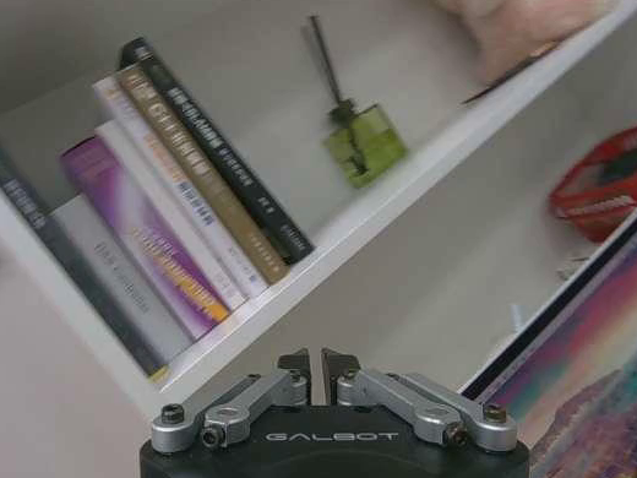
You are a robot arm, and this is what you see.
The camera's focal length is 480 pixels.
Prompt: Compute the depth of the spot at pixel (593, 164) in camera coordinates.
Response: Approx. 97.3 centimetres.

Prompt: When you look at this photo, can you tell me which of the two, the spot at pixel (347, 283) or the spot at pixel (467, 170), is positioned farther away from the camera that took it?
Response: The spot at pixel (467, 170).

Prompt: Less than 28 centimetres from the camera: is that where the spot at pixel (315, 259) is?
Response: No.

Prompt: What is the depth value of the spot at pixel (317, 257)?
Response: Approx. 42.6 centimetres.

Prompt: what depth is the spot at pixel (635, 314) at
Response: Approx. 41.9 centimetres.

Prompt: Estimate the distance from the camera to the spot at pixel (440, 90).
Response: Approx. 84.1 centimetres.

